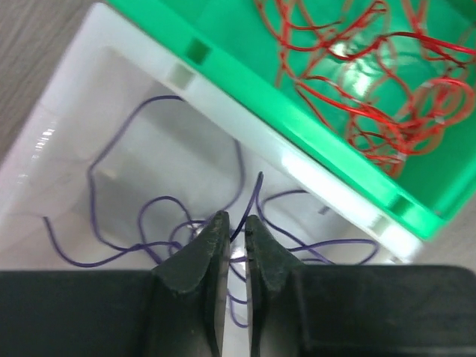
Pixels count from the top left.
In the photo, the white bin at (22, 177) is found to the left of the gripper.
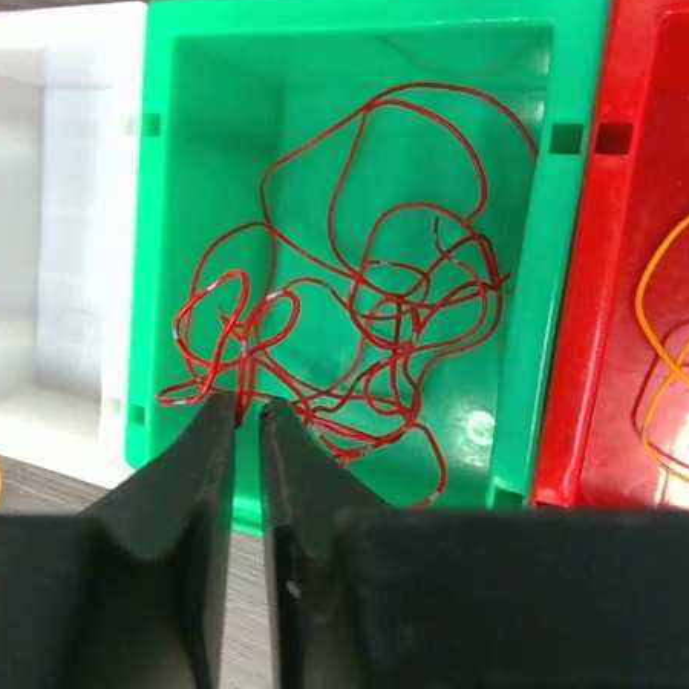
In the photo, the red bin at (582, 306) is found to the right of the gripper.
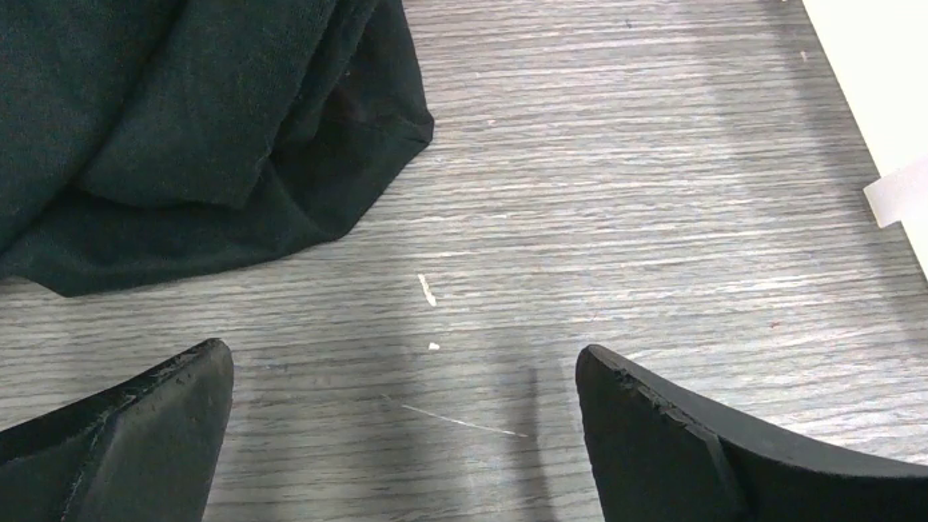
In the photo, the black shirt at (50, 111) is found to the left of the gripper.
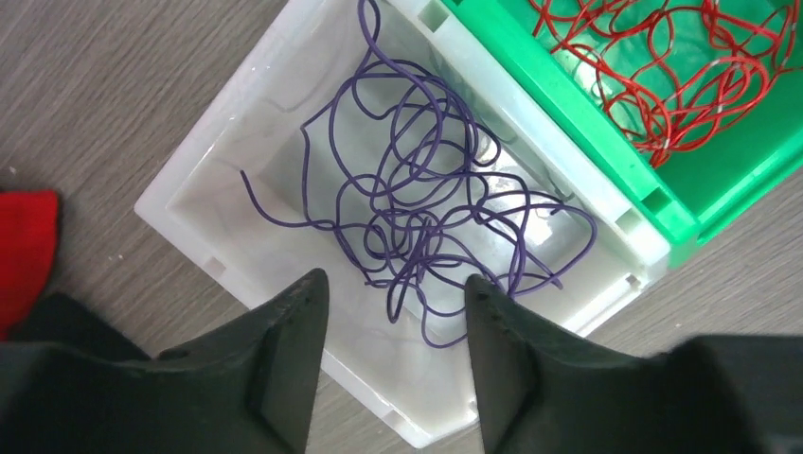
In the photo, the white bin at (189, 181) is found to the left of the gripper.
